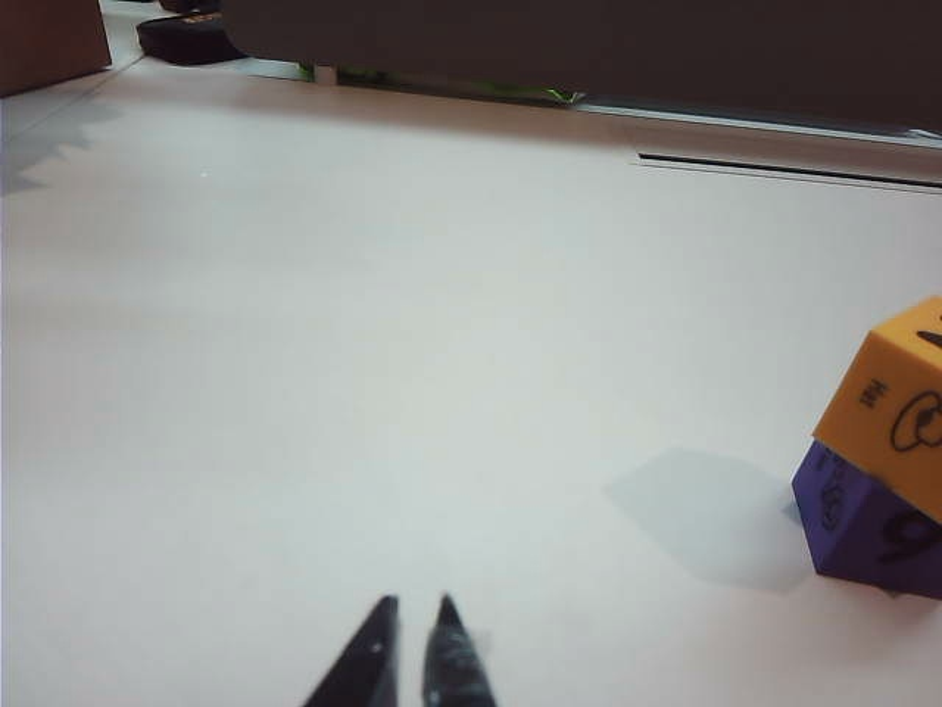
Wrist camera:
With respect to the gripper, is the purple letter block at <869, 536> located on the left or on the right? -> right
I need to line up with the yellow block at <880, 420>. How far sideways in cm? -> 14.6 centimetres right
Is the yellow block at <880, 420> still farther away than 20 centimetres along the line the tool tip is pointing? (yes/no) -> no
How far is the purple letter block at <869, 536> in front of your fingers, counting only the direction they point in cm? -> about 12.3 centimetres
